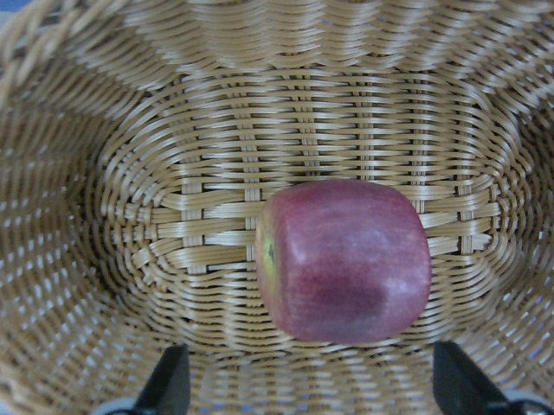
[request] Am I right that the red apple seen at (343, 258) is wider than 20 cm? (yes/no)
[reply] no
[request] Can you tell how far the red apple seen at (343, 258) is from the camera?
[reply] about 6.2 in
